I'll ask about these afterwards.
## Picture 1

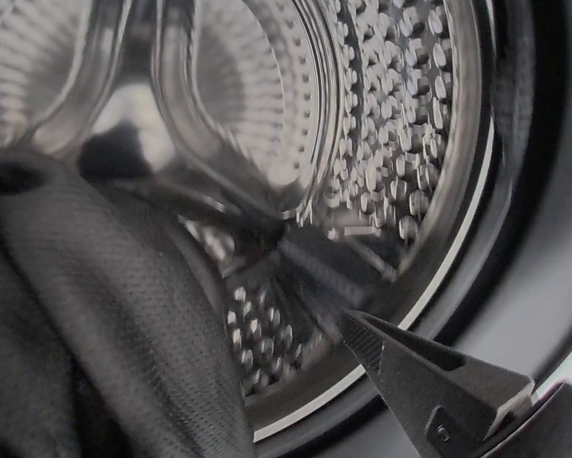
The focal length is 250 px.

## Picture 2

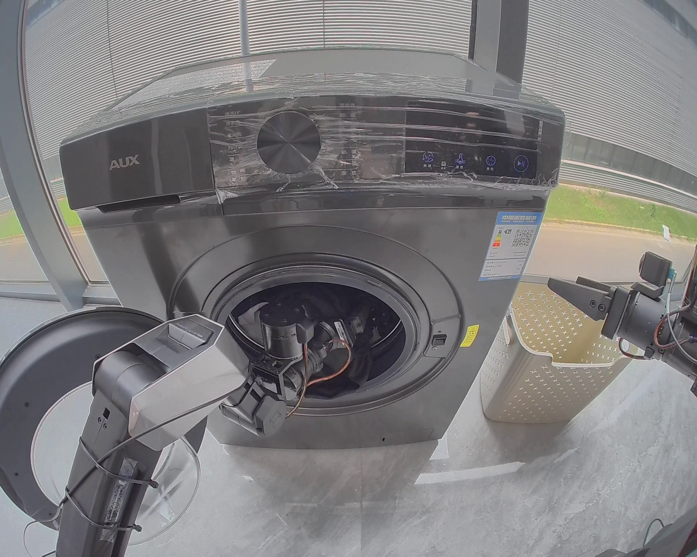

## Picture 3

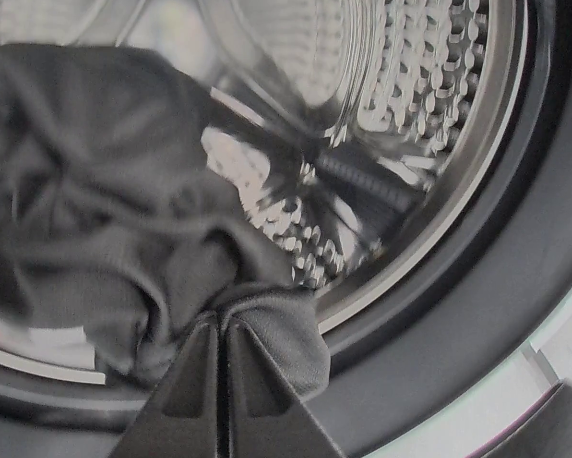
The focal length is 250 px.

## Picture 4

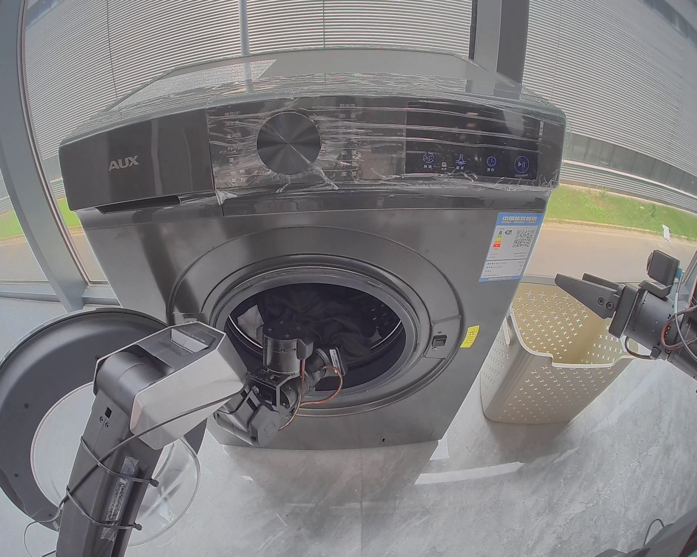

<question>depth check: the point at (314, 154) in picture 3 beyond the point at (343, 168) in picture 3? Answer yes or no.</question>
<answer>Yes</answer>
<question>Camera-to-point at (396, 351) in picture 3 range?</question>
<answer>13.3 centimeters.</answer>
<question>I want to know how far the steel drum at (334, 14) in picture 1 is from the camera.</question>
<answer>About 22.2 centimeters from the camera.</answer>
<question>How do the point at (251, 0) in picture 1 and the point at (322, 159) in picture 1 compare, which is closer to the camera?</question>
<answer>The point at (251, 0) in picture 1 is the nearer one.</answer>
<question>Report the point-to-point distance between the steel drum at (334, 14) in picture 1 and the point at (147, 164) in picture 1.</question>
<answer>The distance is about 26.2 centimeters.</answer>
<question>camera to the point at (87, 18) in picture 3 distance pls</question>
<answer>Estimated at 11.8 centimeters.</answer>
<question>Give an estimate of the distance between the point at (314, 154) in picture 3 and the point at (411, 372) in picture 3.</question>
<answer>That's roughly 28.3 centimeters.</answer>
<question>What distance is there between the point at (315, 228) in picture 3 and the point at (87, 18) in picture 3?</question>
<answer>~34.2 centimeters</answer>
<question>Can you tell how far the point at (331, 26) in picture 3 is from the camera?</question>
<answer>Its depth is about 25.5 centimeters.</answer>
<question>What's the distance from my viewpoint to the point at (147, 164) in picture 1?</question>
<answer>20.1 centimeters or so.</answer>
